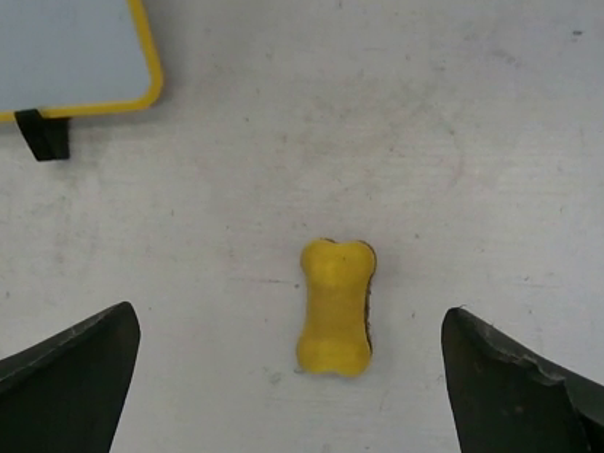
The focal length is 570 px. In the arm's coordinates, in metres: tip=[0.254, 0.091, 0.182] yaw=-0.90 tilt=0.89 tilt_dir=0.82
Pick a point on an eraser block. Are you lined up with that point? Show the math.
Eraser block: pixel (336, 306)
Spot straight below the gripper: (350, 286)
Gap right in the image: about -0.008 m
Gap up in the image: about -0.012 m
Image right, in the arm's axes = (cos(yaw), sin(yaw)) = (cos(-0.90), sin(-0.90)) = (0.622, -0.783)
Image up, in the arm's axes = (-sin(yaw), cos(yaw)) = (0.783, 0.622)
Move = gap right * image right + gap up * image up = -0.008 * (0.622, -0.783) + (-0.012) * (0.783, 0.622) = (-0.014, -0.001) m
Goal = tip + move = (0.254, 0.091) + (-0.014, -0.001) = (0.240, 0.090) m
Length of the move = sqrt((-0.014)^2 + (-0.001)^2) = 0.014 m
Lined up (within 0.02 m)? 0.014 < 0.02, so yes
